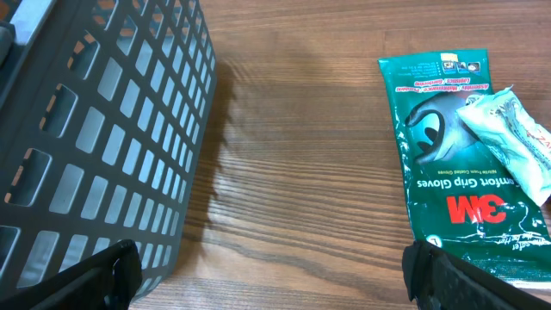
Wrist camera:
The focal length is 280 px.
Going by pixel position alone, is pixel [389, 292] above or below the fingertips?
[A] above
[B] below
[B] below
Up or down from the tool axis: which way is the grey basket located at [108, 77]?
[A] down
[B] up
[B] up
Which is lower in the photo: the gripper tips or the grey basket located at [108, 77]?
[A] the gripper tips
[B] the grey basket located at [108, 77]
[A] the gripper tips
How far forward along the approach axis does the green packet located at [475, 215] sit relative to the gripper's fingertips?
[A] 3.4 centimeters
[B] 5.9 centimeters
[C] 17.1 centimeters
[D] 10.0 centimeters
[C] 17.1 centimeters
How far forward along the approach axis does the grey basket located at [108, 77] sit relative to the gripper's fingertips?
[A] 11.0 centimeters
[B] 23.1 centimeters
[A] 11.0 centimeters
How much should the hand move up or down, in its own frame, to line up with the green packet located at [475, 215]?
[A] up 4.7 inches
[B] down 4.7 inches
[B] down 4.7 inches
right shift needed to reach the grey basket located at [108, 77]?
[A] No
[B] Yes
[A] No
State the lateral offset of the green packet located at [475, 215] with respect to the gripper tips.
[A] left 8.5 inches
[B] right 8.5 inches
[B] right 8.5 inches
